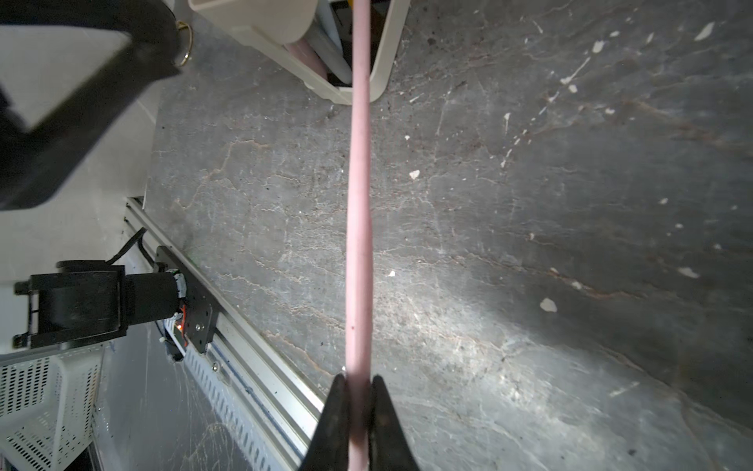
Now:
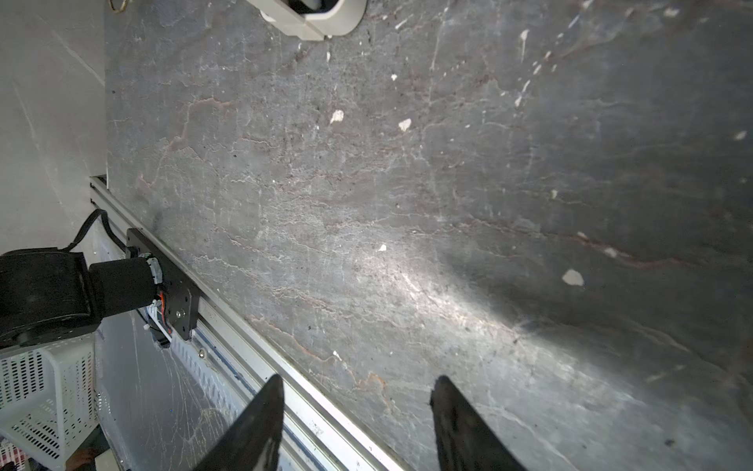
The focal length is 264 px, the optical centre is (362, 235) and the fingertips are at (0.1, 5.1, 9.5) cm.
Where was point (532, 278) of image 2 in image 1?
[515, 304]
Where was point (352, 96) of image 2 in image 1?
[372, 149]
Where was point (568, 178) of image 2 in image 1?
[542, 224]
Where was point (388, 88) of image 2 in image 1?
[402, 145]
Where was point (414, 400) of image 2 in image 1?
[414, 414]
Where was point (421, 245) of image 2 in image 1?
[424, 272]
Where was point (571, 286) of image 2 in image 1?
[547, 312]
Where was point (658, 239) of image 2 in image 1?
[611, 276]
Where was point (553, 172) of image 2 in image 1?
[530, 219]
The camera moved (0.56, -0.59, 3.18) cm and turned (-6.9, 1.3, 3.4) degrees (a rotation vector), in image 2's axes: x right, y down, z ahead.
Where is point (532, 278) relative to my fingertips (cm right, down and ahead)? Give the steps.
In image 1: (515, 304)
Lens distortion: small
Corrected for the turn = (515, 304) rotated by (6.9, -1.3, -3.4) degrees = (507, 262)
Shift in x = 507 - 532 = -25 px
Pixels from centre = 507 - 362 = 145 px
Depth = (focal length * move right - pixels from centre * move ahead) / shift = (264 * 0.56 - 145 * 3.18) / (-25) = (147.84 - 461.1) / (-25) = -313.26 / (-25) = 12.5 cm
Right of the camera = (x - centre x) * depth / focal length = (532 - 362) * 12.5 / 264 = 8.0 cm
Down from the camera = (y - centre y) * depth / focal length = (278 - 235) * 12.5 / 264 = 2.0 cm
Offset = (right, down, depth) - fingertips = (8.0, 2.0, 12.5) - (0.1, 5.1, 9.5) = (7.9, -3.1, 3.0) cm
Between the fingers? no
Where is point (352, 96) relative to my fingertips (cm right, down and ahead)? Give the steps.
In image 1: (372, 149)
Lens distortion: small, but non-square pixels can throw off triangulation
Estimated depth ≈ 17.3 cm
Right of the camera ≈ -0.7 cm
Down from the camera ≈ -8.5 cm
Offset = (right, down, depth) - fingertips = (-0.7, -8.5, 17.3) - (0.1, 5.1, 9.5) = (-0.8, -13.6, 7.8) cm
Between the fingers? no
